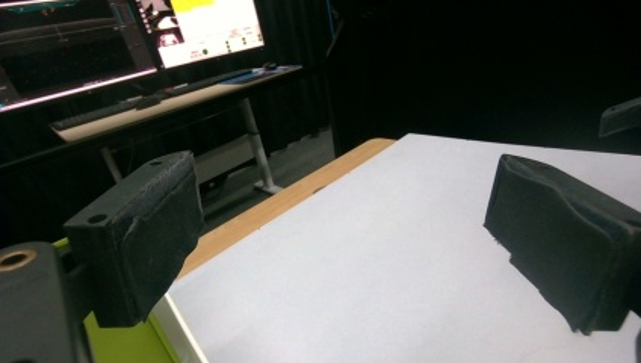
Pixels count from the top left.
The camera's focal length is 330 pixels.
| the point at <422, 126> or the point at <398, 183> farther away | The point at <422, 126>. |
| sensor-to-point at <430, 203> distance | 458 millimetres. |
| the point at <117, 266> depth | 64 millimetres. |
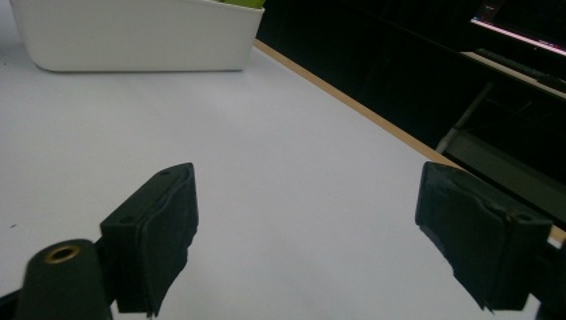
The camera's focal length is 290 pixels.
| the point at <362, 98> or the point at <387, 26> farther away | The point at <362, 98>. |
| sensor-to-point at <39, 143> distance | 218 millimetres. |
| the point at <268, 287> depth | 184 millimetres. |
